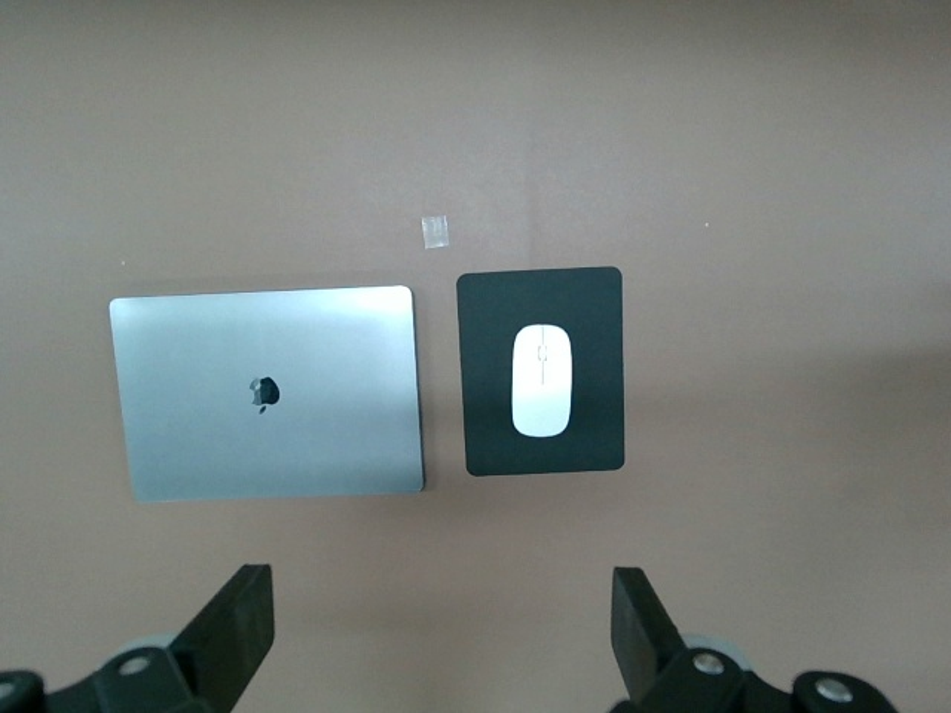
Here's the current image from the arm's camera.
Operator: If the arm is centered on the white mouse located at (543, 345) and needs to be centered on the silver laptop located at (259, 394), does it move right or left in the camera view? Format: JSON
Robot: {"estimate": "left"}
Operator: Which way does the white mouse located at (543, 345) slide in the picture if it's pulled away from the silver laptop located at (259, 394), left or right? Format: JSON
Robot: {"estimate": "right"}
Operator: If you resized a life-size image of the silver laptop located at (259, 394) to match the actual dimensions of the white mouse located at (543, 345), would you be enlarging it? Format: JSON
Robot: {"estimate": "no"}
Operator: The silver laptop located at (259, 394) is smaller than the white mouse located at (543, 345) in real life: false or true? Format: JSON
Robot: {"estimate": "false"}
